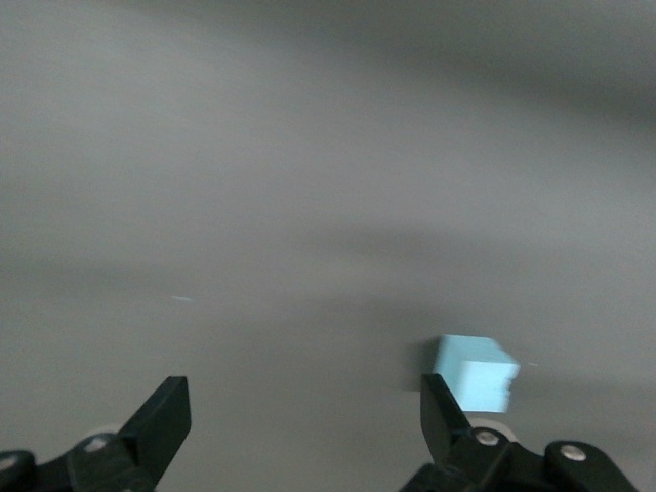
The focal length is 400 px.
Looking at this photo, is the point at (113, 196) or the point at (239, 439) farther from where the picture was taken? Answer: The point at (239, 439) is more distant.
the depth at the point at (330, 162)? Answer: Depth: 0.405 meters.
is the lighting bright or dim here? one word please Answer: dim
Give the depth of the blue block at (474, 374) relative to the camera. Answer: About 0.423 meters from the camera.
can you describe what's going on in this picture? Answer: two black gripper fingers poke in from the bottom edge over a mostly bare grey surface. a pale blue block sits by the right finger, partly hidden behind it. nothing is being held between the fingers.
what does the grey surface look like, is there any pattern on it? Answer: it's mostly plain, with soft blurry shadows and a small pale fleck on the left side.
